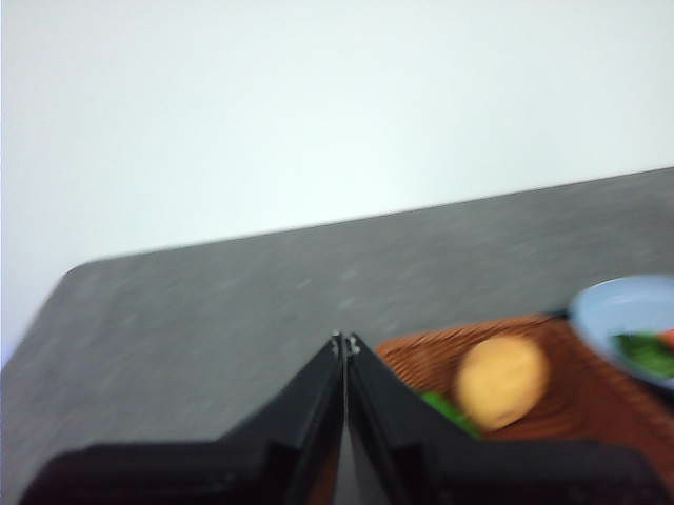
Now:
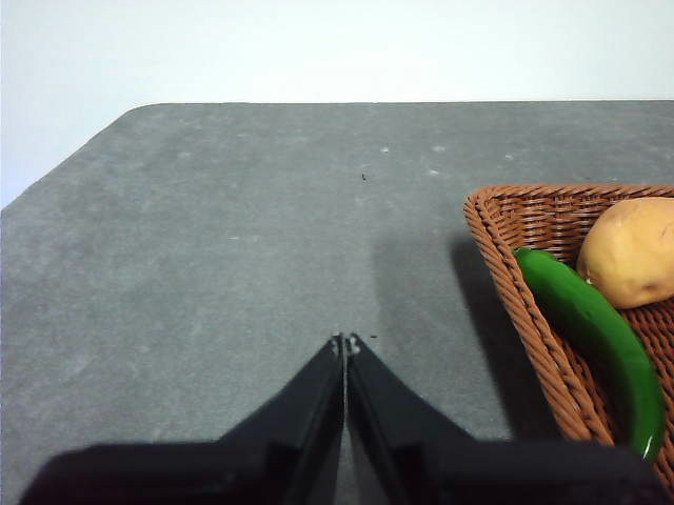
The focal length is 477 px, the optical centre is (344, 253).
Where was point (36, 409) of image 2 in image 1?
out of view
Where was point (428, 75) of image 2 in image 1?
[329, 202]
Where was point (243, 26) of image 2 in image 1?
[163, 188]
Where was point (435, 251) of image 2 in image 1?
hidden
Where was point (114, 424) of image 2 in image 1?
out of view
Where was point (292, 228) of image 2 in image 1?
[237, 389]
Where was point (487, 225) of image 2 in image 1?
hidden
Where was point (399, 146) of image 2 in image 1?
[315, 278]
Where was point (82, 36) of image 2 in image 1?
[10, 217]
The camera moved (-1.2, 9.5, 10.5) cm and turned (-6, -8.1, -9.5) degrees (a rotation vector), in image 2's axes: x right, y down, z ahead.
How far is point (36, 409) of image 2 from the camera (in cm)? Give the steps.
In image 1: out of view, so can't triangulate
Estimated depth ≈ 25.7 cm
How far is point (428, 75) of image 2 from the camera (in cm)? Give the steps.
In image 1: (329, 202)
Lens distortion: small
Without the rotation = (329, 202) rotated by (6, 8.1, 9.5) degrees = (410, 154)
Disparity in y = 154 - 75 = 79 px
Pixels from centre = 154 - 253 = -99 px
Depth = (focal length × move down - pixels from centre × move ahead) / disparity = (477 × 9.5 - (-99) × 10.5) / 79 = (4531.5 - (-1039.5)) / 79 = 5571 / 79 = 70.5 cm
